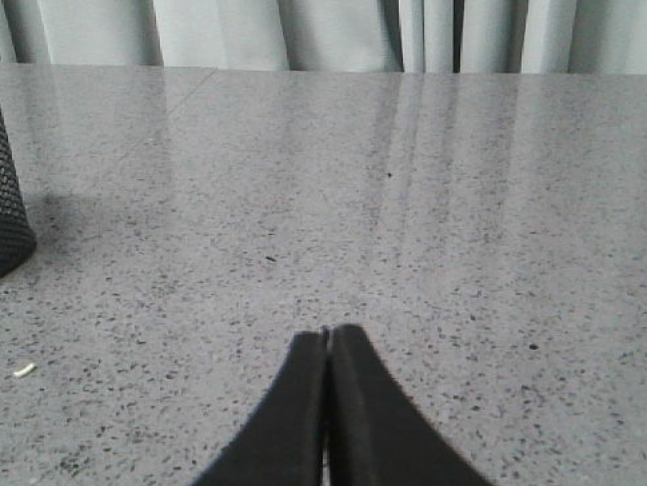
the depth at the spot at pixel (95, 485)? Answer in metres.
0.204 m.
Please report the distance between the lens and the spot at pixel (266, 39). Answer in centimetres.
62.4 cm.
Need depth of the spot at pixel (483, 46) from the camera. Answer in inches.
24.5 in.
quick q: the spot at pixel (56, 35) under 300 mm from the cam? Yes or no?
No.
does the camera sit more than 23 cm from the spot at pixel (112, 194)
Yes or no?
Yes.
